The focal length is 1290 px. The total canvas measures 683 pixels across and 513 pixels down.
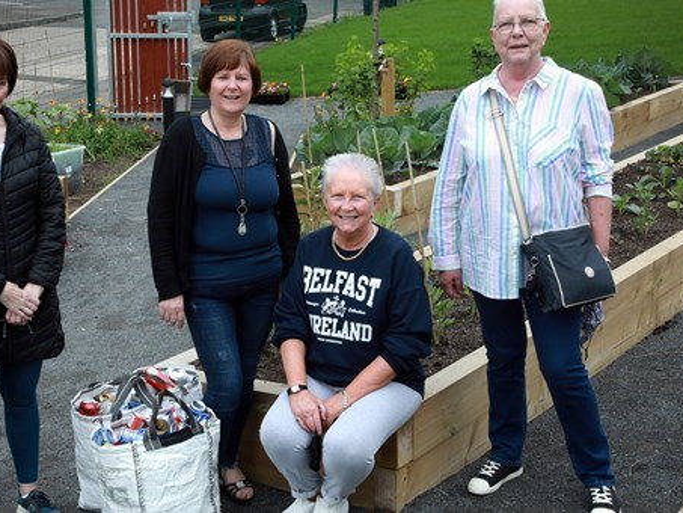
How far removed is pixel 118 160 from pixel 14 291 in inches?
275

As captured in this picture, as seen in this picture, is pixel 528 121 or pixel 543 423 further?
pixel 543 423

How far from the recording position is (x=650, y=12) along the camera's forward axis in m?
22.5

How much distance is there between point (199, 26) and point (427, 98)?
26.6 ft

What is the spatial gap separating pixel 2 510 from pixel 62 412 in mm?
978

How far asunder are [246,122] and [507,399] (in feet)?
4.80

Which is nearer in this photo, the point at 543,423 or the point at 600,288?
the point at 600,288

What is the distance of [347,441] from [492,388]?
2.63 feet

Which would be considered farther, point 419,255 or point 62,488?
point 419,255

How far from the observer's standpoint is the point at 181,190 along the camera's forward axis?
15.3 feet

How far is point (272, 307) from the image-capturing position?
16.2ft

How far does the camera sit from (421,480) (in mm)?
5072

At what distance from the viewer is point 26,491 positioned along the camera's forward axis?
4.87m

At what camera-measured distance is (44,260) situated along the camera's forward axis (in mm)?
4635

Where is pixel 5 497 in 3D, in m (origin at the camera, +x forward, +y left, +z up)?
(5.14, 1.35, -0.97)

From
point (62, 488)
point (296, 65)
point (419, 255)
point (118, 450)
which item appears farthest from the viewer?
point (296, 65)

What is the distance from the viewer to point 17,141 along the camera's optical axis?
4.58 meters

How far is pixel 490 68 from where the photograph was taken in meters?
12.6

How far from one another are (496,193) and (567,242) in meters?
0.30

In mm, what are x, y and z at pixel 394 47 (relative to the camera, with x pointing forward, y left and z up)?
(11953, -488, 1934)

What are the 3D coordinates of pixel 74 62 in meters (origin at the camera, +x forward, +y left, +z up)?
(19.39, 4.04, 2.94)

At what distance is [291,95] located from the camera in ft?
50.4

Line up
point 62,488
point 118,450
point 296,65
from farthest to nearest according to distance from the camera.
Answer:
point 296,65, point 62,488, point 118,450
